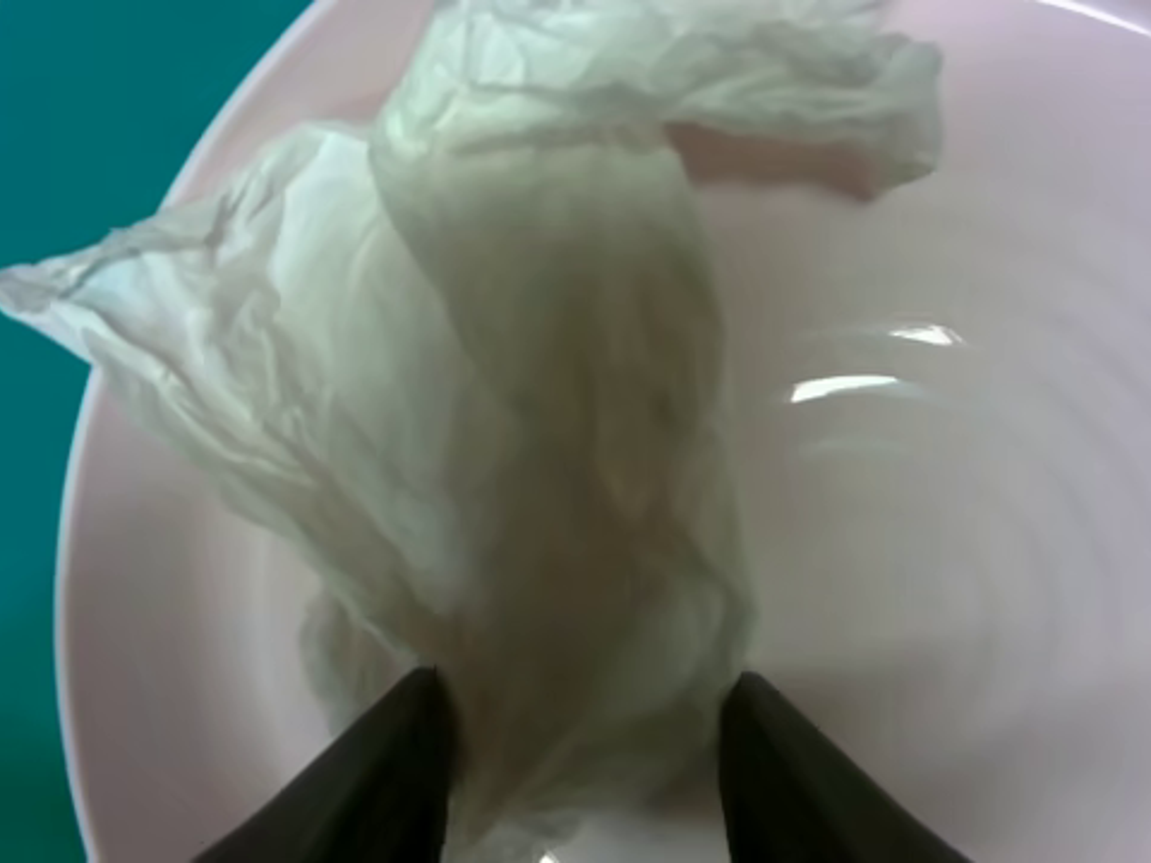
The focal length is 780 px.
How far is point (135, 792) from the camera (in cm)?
9.2
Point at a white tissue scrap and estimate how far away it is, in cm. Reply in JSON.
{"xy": [538, 360], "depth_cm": 8.7}
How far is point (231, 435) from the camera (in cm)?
8.9
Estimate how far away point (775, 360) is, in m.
0.10
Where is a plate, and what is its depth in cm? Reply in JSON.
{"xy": [1020, 480], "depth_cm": 9.5}
